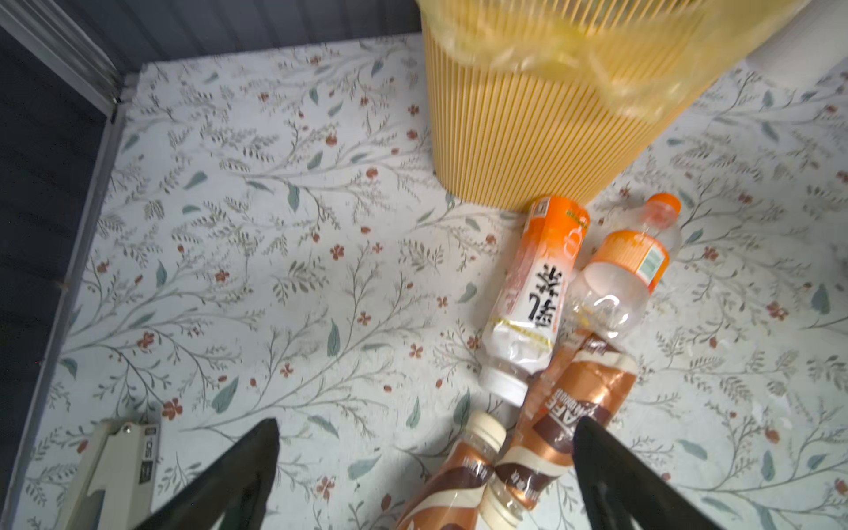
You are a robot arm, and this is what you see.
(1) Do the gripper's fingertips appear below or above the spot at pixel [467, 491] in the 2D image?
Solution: Above.
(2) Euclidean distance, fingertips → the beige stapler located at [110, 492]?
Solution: Approximately 31.4 cm.
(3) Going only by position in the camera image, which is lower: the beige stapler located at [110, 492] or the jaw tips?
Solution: The beige stapler located at [110, 492].
